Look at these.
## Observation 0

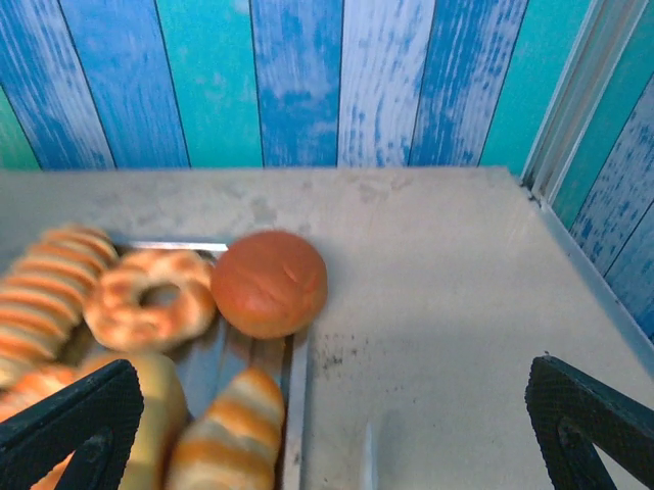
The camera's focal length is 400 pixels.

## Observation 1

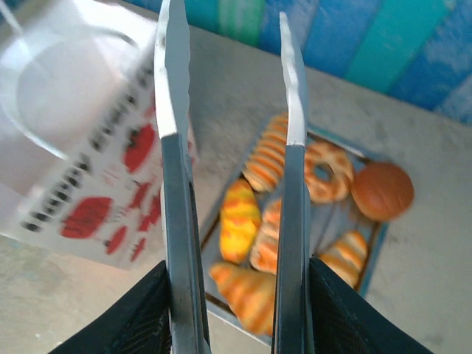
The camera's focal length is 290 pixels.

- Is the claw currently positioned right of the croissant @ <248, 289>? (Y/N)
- N.
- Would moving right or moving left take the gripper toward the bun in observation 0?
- Left.
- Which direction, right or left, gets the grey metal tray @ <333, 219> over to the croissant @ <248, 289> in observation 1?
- Left.
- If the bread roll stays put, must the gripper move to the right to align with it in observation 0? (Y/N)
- N.
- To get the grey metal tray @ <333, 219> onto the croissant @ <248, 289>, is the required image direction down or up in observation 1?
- Down.
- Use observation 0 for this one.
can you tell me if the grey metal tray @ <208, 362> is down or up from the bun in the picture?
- Down.
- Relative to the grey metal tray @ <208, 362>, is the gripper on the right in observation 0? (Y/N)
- Y.
